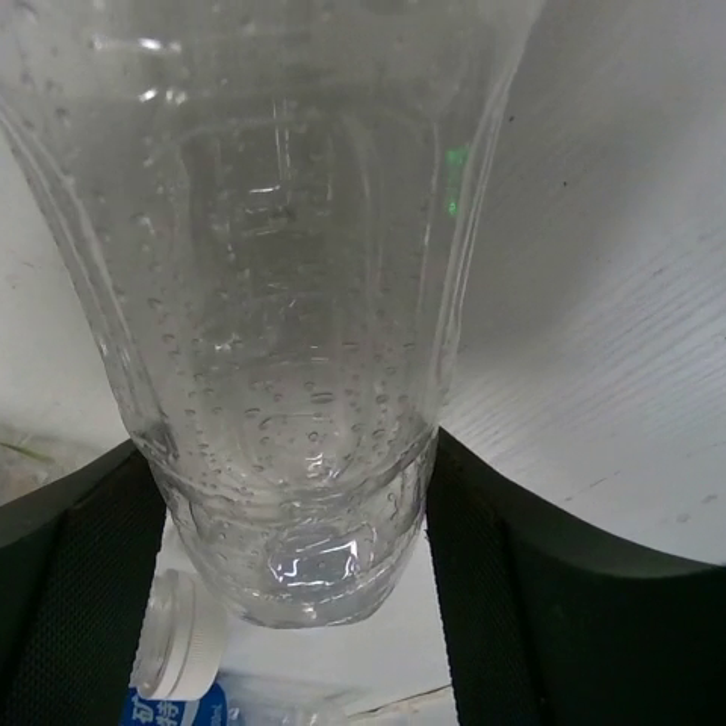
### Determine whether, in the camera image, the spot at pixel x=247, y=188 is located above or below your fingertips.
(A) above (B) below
A

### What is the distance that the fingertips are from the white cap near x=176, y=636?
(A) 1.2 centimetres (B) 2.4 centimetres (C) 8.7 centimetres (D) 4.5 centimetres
C

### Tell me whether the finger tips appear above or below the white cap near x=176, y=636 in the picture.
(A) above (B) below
A

